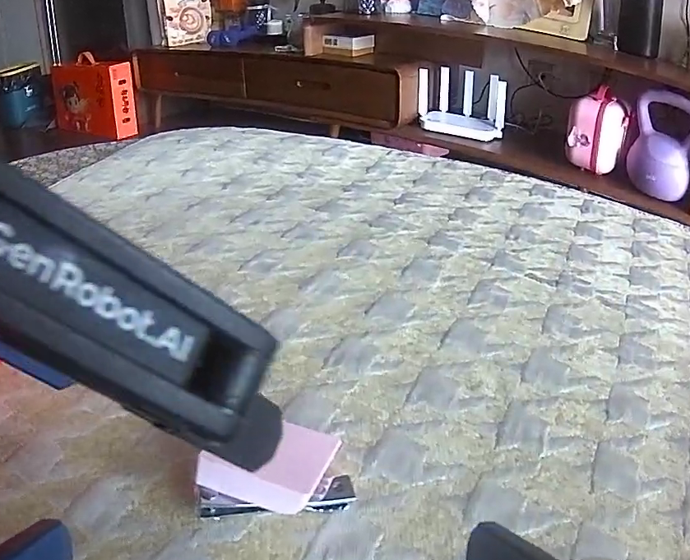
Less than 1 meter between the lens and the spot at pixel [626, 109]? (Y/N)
N
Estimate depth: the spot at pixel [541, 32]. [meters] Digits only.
1.60
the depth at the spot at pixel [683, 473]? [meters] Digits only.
0.22
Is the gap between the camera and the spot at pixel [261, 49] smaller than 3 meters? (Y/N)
Y
